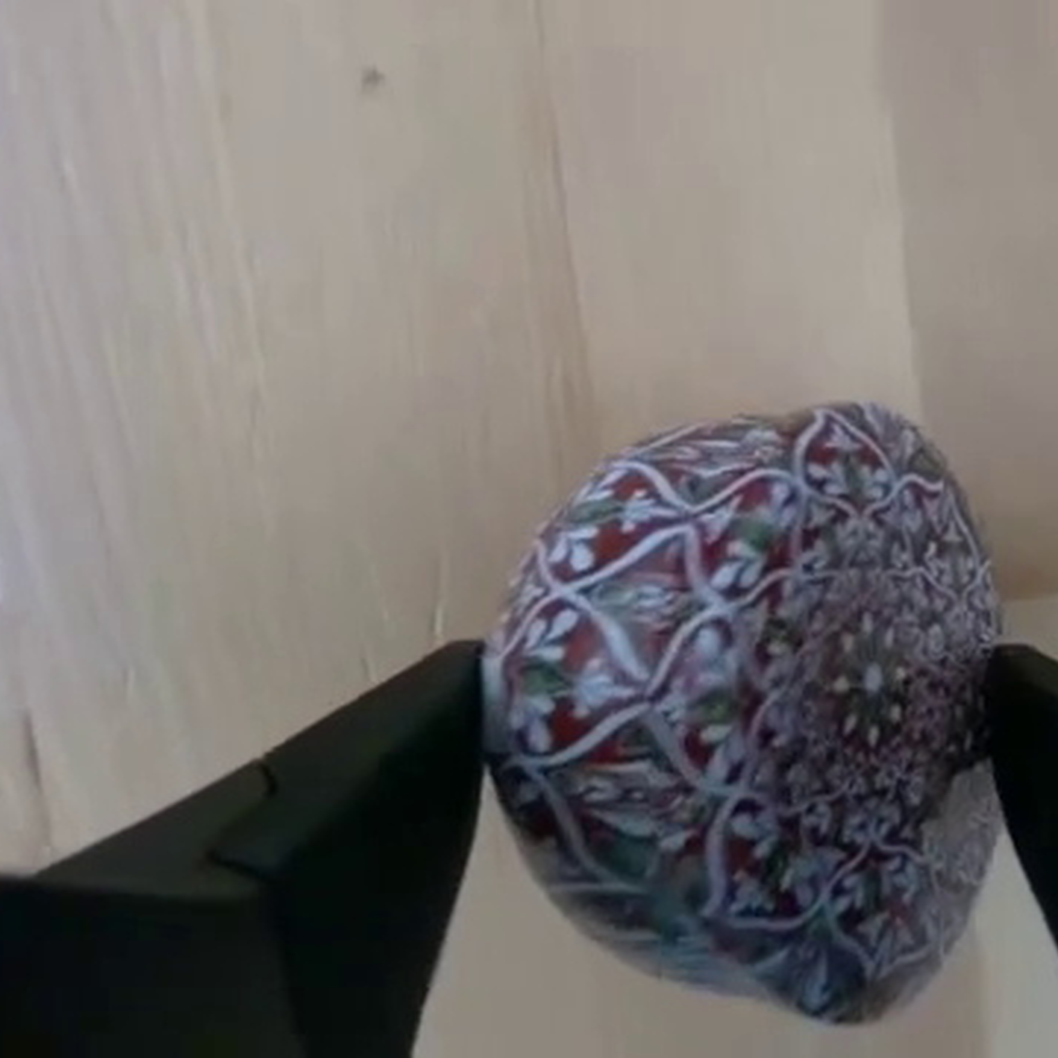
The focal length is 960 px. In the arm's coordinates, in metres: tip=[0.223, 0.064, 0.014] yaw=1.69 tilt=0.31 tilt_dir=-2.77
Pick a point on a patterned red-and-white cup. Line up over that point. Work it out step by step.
Patterned red-and-white cup: pixel (750, 706)
Where the gripper would land: (748, 686)
Error right in the picture ~ -0.001 m
Error up in the picture ~ 0.003 m
Picture right, in the arm's axes = (cos(yaw), sin(yaw)) = (cos(1.69), sin(1.69)) = (-0.119, 0.993)
Picture up, in the arm's axes = (-sin(yaw), cos(yaw)) = (-0.993, -0.119)
Move = error right * picture right + error up * picture up = -0.001 * (-0.119, 0.993) + 0.003 * (-0.993, -0.119) = (-0.003, -0.001) m
Goal = tip + move = (0.223, 0.064) + (-0.003, -0.001) = (0.220, 0.063) m
Length of the move = sqrt((-0.003)**2 + (-0.001)**2) = 0.003 m
Lined up already (within 0.02 m)? 0.003 < 0.02, so yes
